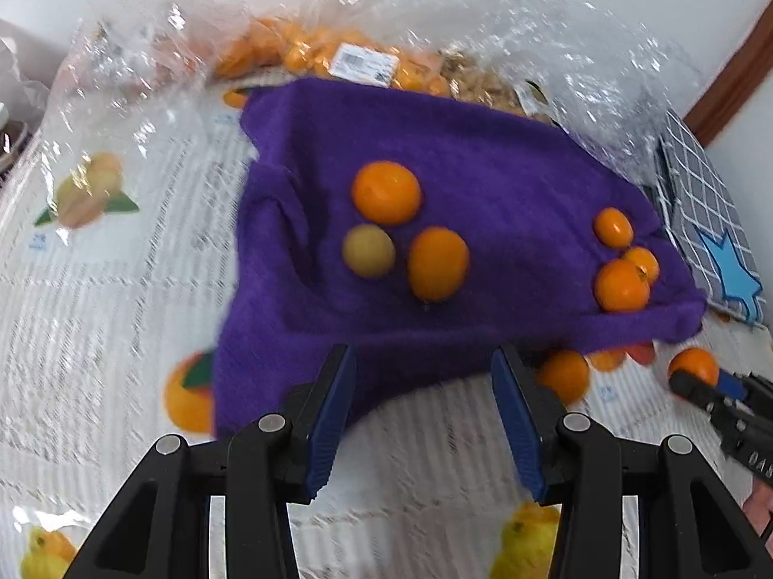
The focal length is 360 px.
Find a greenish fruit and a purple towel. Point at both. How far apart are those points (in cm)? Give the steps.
Greenish fruit: at (369, 251), depth ≈ 18.2 cm
Purple towel: at (489, 230), depth ≈ 25.0 cm
Gap in the image plane ≈ 7.5 cm
Depth gap = 25.0 − 18.2 = 6.8 cm
Straight-line distance = √(gap in the image plane² + depth gap²) = √(7.5² + 6.8²) = 10.1 cm
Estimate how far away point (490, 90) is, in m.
0.335
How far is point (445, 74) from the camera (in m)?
0.341
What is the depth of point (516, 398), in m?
0.086
